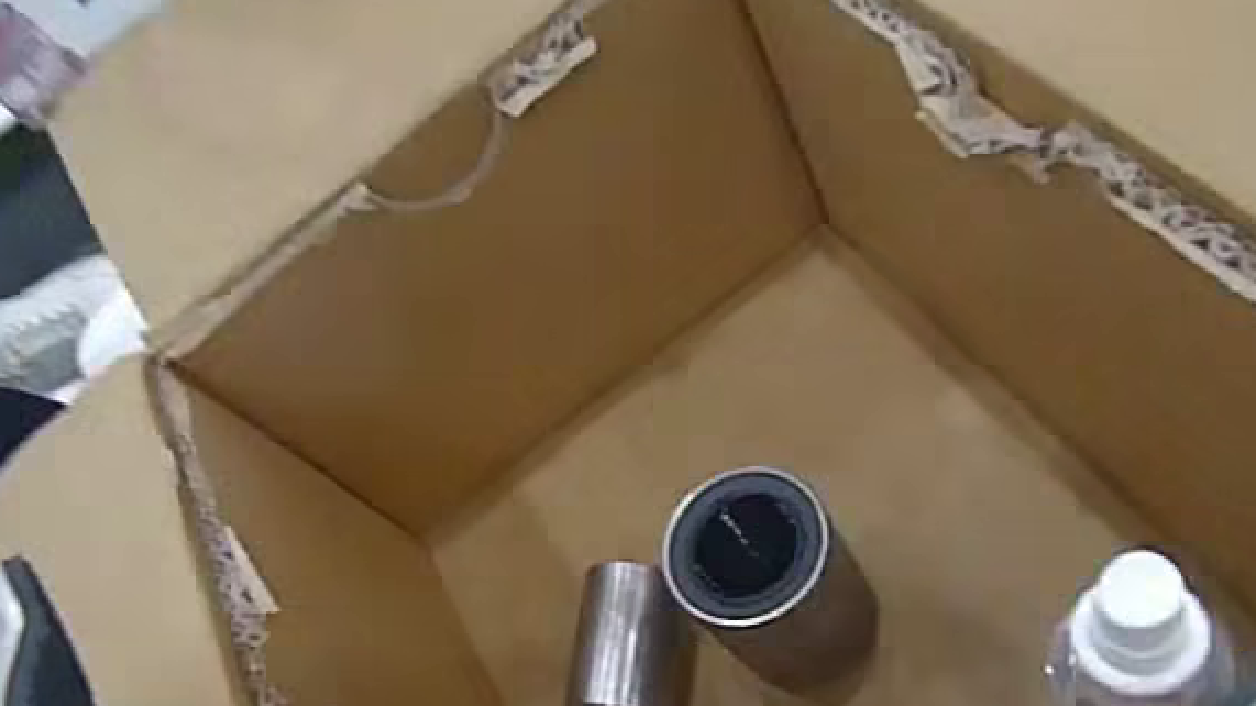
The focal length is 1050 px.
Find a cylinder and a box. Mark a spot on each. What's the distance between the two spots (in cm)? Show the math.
Cylinder: pixel (735, 568), depth: about 32.7 cm
Box: pixel (1235, 93), depth: about 19.9 cm
Difference across the image: about 13.3 cm
Depth difference = 32.7 - 19.9 = 12.8 cm
Straight-line distance = sqrt(difference across the image^2 + depth difference^2) = sqrt(13.3^2 + 12.8^2) = 18.5 cm
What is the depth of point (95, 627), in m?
0.277
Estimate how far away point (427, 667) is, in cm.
35.3
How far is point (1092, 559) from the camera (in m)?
0.329
